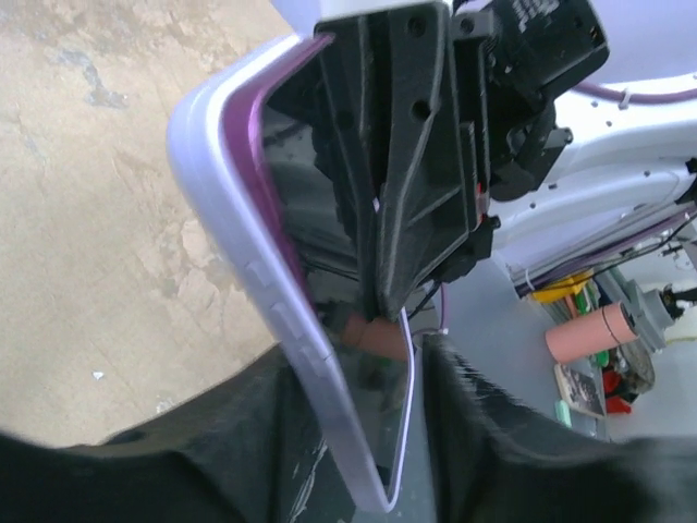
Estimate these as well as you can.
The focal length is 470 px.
Could you estimate how far pixel (160, 252) is from the camera? (Unit: cm) 36.6
Say which is more distant from the camera: pixel (1, 51) or pixel (369, 240). pixel (1, 51)
How far does the camera sit from pixel (370, 39)? (Unit: cm) 18.0
Give me the depth of pixel (642, 289). (Unit: cm) 128.1
Estimate the camera's range to pixel (559, 113). (Unit: cm) 32.7
Measure how far pixel (370, 39) and pixel (369, 240) are from each other. (Unit: cm) 7.8
Roughly how far is pixel (642, 289) from pixel (1, 51) in the actual scene? (Unit: cm) 145.4
